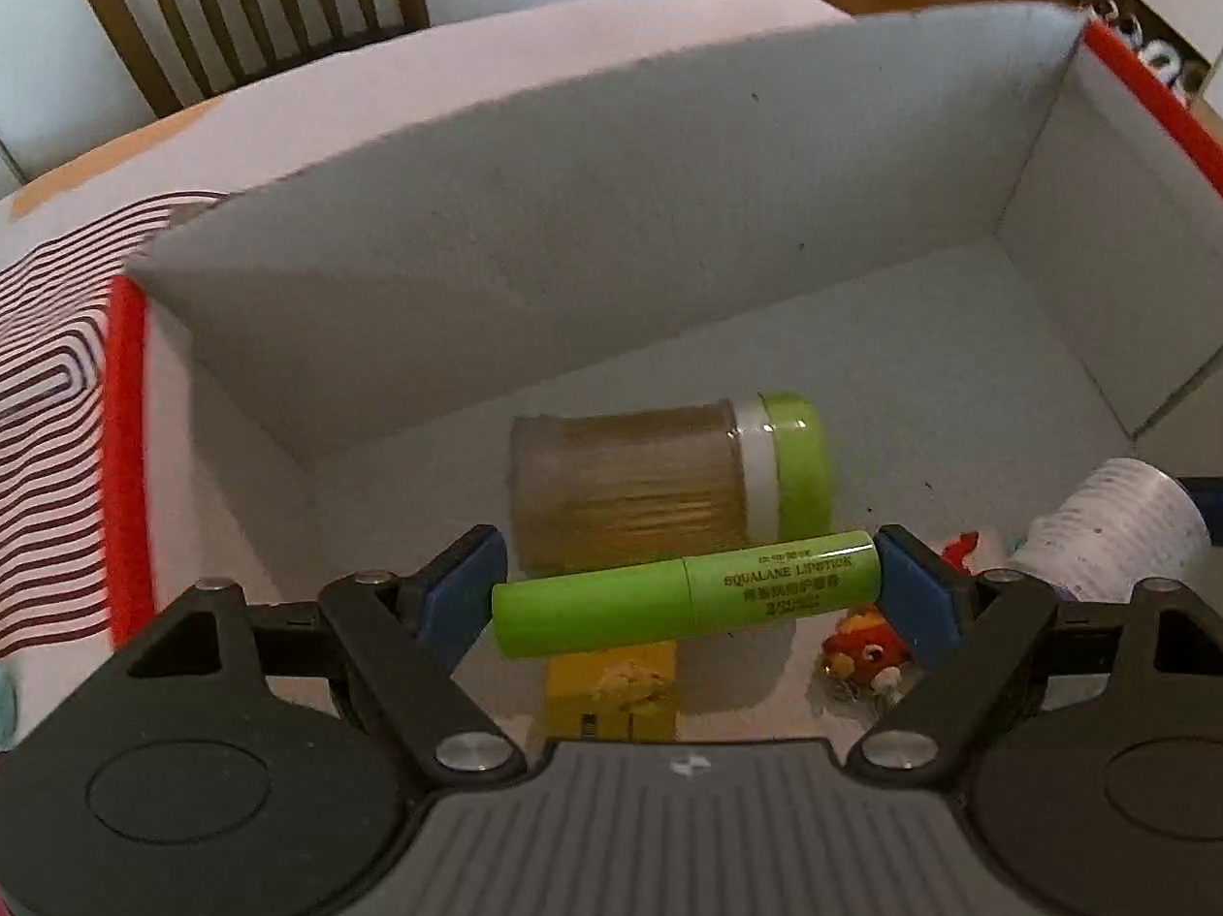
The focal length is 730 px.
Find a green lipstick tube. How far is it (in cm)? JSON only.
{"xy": [687, 591], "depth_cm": 13.3}
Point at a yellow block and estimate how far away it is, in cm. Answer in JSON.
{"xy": [614, 693], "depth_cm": 15.8}
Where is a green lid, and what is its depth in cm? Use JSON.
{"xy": [801, 468], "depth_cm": 17.5}
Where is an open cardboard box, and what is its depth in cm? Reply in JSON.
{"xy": [599, 223], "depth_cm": 18.7}
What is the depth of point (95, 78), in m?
0.74
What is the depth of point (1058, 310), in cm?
24.4
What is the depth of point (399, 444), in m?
0.22
